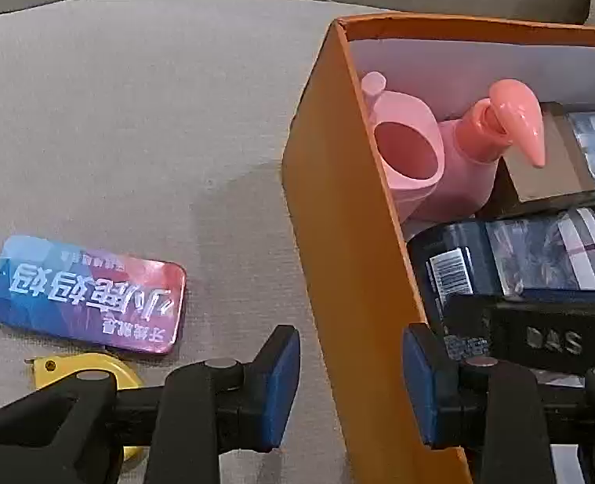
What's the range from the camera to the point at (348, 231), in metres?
0.229 metres.
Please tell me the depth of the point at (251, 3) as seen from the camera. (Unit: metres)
0.371 metres.
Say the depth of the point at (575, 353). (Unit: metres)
0.164 metres.
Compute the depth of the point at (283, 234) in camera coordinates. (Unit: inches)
11.9 inches.
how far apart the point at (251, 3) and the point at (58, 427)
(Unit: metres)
0.342 metres.
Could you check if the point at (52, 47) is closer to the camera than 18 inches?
Yes.
